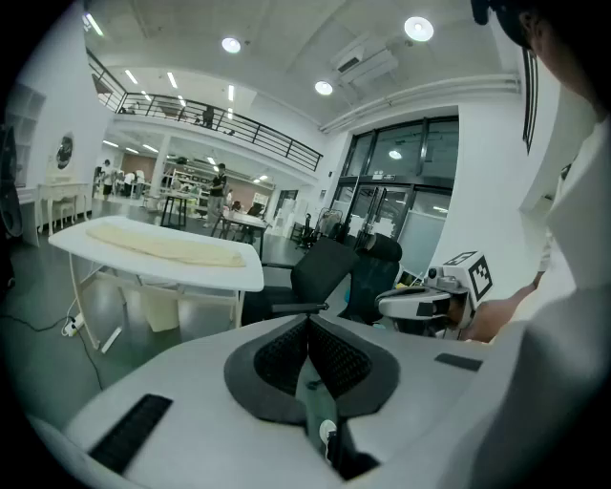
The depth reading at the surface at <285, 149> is 15.9 feet.
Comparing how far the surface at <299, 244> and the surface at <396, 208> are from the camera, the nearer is the surface at <396, 208>.
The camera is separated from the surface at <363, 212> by 12.5 feet.
